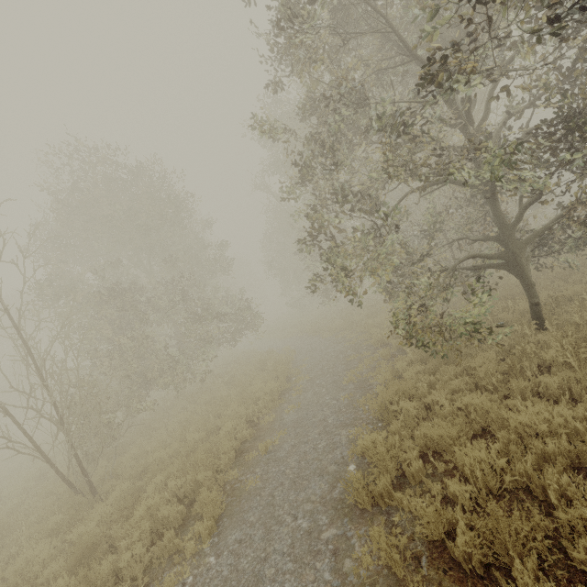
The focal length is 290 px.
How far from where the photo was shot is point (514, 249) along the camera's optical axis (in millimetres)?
7684

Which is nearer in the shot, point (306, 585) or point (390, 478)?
point (306, 585)

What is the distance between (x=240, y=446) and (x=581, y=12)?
34.6 ft

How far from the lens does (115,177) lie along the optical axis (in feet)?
47.1

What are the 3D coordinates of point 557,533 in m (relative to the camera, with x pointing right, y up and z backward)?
(3.08, -2.81, -3.43)

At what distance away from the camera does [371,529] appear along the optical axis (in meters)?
4.24

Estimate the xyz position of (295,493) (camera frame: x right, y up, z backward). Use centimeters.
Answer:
(5, -395, -579)

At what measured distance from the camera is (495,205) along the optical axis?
303 inches

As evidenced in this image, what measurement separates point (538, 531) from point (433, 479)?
5.75 ft

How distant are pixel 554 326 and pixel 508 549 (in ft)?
19.3

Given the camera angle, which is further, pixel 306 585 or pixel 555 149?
pixel 555 149

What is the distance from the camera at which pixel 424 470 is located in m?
5.00

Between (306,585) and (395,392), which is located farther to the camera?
(395,392)

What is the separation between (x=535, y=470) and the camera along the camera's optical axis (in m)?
4.28

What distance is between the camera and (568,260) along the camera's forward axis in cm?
891

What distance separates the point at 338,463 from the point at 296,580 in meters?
2.29

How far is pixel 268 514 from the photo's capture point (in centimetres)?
555

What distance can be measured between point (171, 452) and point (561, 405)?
9.60m

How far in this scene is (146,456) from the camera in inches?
362

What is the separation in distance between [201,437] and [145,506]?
125 inches

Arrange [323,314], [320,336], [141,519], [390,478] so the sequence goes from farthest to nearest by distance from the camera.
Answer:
[323,314] > [320,336] > [141,519] > [390,478]

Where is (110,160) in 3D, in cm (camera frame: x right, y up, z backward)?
(-883, 644, -1416)

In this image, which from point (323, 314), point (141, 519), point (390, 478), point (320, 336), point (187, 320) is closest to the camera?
point (390, 478)
